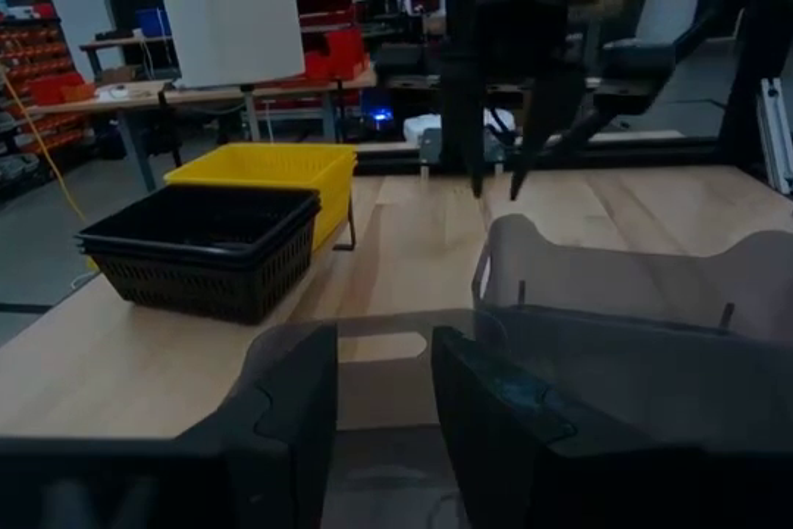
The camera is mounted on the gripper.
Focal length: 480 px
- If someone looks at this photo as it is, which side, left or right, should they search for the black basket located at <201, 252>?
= left
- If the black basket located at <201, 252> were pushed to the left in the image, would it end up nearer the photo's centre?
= no
